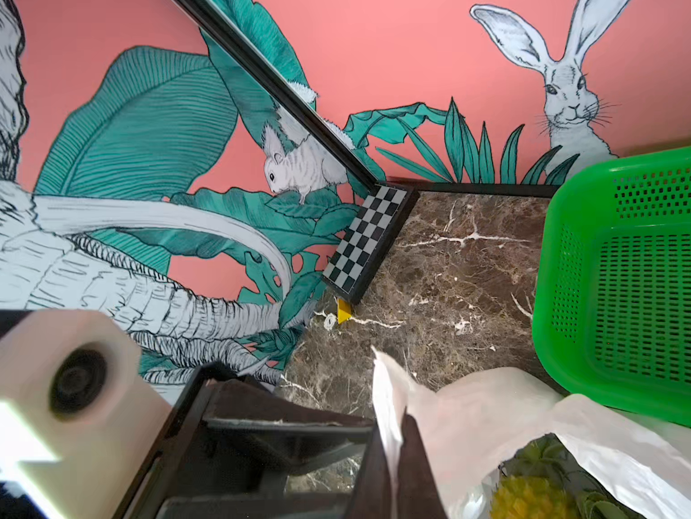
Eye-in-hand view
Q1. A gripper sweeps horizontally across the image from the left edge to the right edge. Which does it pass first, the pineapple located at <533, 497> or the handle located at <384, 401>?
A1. the handle

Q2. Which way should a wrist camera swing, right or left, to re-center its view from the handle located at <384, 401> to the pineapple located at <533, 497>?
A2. right

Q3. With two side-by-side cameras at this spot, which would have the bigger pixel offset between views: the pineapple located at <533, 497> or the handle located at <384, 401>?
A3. the handle

